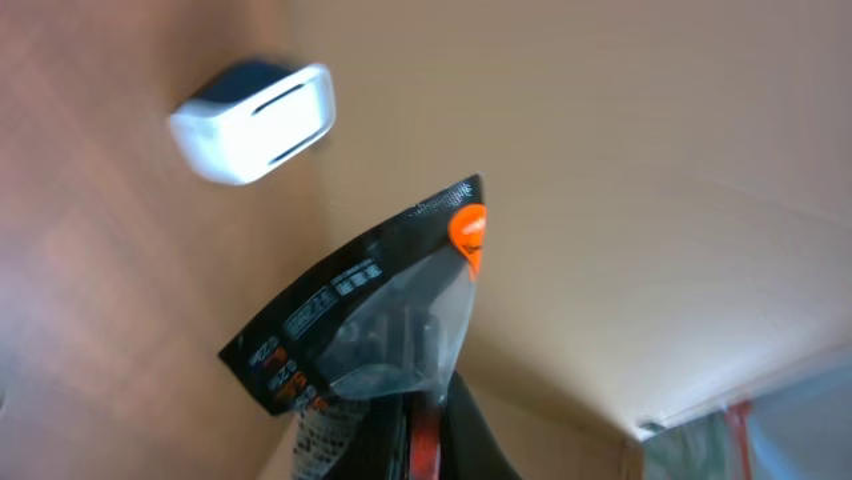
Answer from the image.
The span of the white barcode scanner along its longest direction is 16.3 cm.
